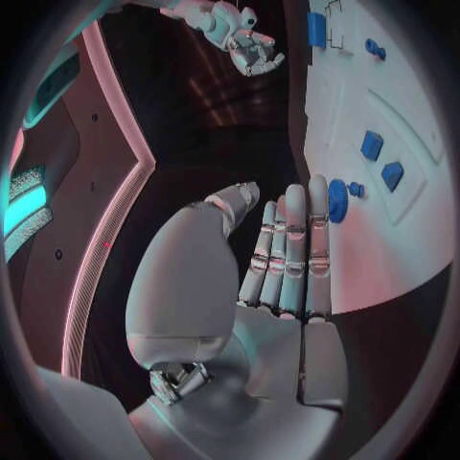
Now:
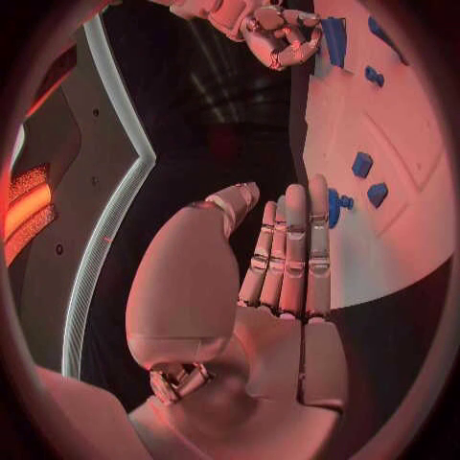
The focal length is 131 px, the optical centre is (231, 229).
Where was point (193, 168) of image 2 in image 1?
[192, 171]
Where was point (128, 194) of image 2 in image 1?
[128, 199]
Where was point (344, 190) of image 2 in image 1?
[352, 177]
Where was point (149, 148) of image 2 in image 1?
[148, 153]
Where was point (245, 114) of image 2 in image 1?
[244, 116]
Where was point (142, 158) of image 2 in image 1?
[141, 163]
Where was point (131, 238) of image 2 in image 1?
[131, 243]
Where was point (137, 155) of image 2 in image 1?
[136, 160]
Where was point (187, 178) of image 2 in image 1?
[186, 182]
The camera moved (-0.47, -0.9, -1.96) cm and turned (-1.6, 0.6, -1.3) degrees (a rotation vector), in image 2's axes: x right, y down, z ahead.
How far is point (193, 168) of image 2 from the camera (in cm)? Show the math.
Match in image 1: (192, 171)
Lens distortion: too large to triangulate
Depth by eye ~ 103.9 cm
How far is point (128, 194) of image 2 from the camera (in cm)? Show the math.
Match in image 1: (128, 199)
Lens distortion: too large to triangulate
Depth by eye ~ 104.6 cm
